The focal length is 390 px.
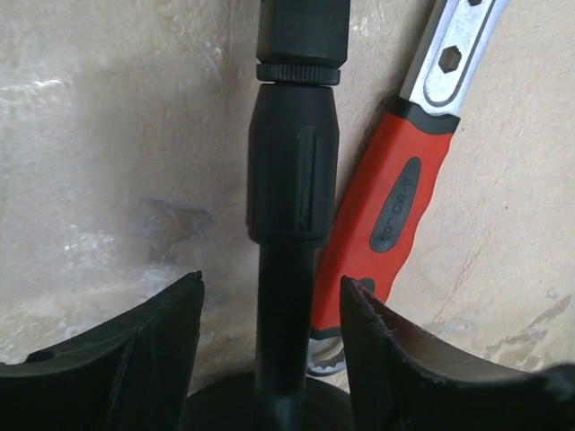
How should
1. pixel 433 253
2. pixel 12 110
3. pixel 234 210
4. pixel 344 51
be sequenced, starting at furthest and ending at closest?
pixel 433 253
pixel 234 210
pixel 12 110
pixel 344 51

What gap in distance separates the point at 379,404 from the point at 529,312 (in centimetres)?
20.0

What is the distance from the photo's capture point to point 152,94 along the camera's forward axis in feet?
0.402

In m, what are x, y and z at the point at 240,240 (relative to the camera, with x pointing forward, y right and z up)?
(0.155, -0.019, -0.010)

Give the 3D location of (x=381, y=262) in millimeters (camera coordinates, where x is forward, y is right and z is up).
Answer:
(161, 39, -20)

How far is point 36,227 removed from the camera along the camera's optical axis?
13.1cm

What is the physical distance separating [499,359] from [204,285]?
0.210m

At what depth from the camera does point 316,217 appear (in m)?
0.103

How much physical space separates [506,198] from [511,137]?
32mm

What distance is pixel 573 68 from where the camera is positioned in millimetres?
162

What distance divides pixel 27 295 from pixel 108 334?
7.8 cm

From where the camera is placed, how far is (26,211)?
0.128 metres

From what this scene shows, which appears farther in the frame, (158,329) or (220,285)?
(220,285)

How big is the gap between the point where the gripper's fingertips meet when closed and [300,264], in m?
0.043

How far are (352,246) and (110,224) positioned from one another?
9.1 cm

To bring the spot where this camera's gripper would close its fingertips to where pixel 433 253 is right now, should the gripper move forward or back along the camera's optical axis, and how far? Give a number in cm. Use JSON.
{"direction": "forward", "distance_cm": 4.1}

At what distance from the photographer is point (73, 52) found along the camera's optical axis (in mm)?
112

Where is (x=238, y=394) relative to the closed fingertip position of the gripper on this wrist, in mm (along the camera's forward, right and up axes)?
(29, -17, -57)

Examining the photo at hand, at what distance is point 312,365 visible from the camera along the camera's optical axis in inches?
7.36

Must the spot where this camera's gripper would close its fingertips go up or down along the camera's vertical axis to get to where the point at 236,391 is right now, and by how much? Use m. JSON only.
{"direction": "down", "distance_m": 0.057}

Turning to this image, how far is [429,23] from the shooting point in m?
0.130

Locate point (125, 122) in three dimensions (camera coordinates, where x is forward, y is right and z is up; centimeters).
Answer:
(12.4, -5.2, 3.0)

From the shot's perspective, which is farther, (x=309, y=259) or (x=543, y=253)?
(x=543, y=253)

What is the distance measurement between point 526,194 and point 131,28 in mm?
186

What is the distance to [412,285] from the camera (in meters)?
0.195

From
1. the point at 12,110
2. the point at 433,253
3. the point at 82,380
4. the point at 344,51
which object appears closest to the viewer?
the point at 82,380

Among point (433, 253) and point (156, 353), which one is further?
point (433, 253)
